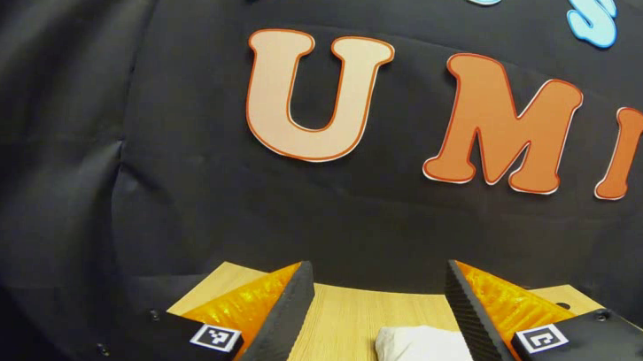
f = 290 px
1. How far does the spot at (465, 111) lie from the point of view of this shot?
14.0 inches
2. delta depth the spot at (383, 308) vs the spot at (456, 205)?
2.6 inches
3. What depth does the camera see the spot at (507, 328) at?
2.9 inches
4. From the camera, how far is the spot at (332, 93)?
14.9 inches
5. Please report the distance between the lens and the spot at (575, 42).
11.1 inches
6. What distance is the spot at (391, 344) from the camera at?
14.1 inches
